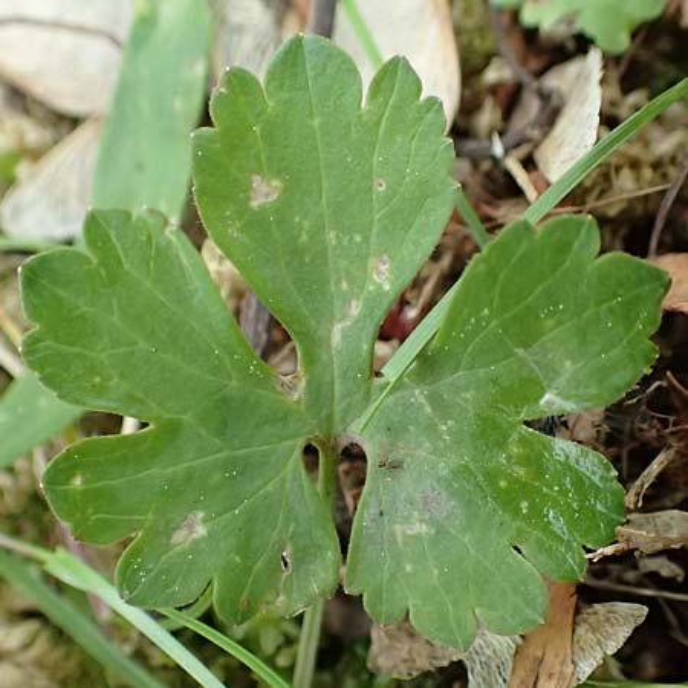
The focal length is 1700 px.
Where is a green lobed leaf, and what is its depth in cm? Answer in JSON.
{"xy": [408, 427], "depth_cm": 14.1}
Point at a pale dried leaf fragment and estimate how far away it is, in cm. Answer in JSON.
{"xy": [572, 113], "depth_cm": 16.7}
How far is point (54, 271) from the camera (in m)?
0.14
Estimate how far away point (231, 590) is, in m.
0.14
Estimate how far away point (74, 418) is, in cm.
17.0
